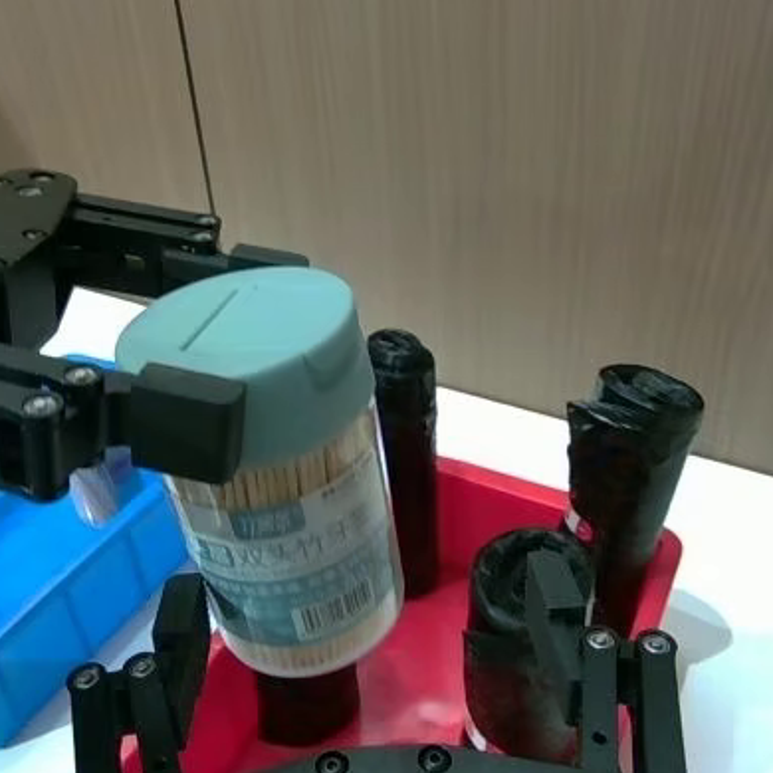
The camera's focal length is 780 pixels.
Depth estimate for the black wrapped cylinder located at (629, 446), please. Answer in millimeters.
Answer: 335 mm.
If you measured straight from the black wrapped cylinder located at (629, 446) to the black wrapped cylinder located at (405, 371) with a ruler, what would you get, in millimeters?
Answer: 110 mm.
